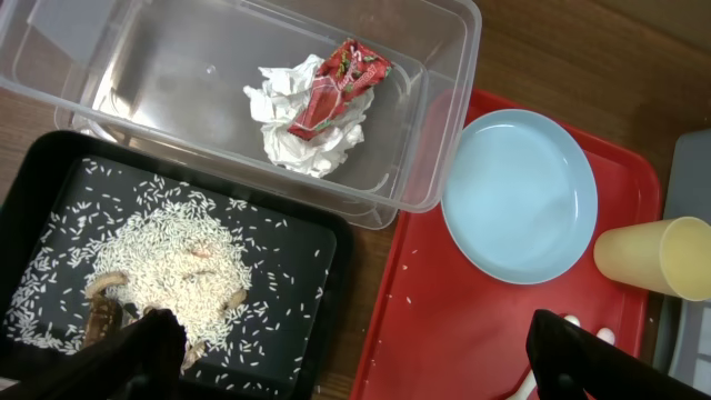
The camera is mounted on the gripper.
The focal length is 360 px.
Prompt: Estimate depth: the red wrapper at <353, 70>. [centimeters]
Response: 35.2 cm.

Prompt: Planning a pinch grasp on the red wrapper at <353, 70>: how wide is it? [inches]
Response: 1.6 in.

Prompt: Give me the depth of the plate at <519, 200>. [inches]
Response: 15.5 in.

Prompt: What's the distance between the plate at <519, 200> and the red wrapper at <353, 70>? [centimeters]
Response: 22.5 cm.

